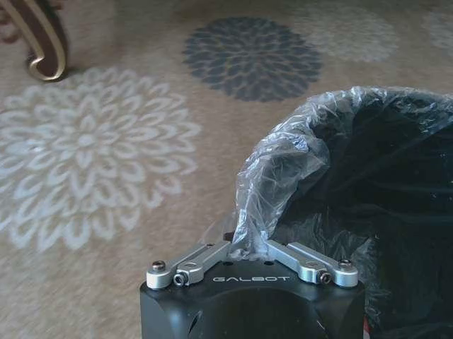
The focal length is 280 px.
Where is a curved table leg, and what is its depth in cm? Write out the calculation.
Position in the image: (44, 42)
Edges: (25, 42), (61, 26)
Size in pixels = sqrt((61 - 25)^2 + (42 - 26)^2) = 39 px
True size ≈ 7.8 cm
Depth = focal length * true size / size in pixels = 280 * 7.8 / 39 = 56.0 cm
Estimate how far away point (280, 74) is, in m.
0.714
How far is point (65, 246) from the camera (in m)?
0.438
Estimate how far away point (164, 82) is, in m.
0.662
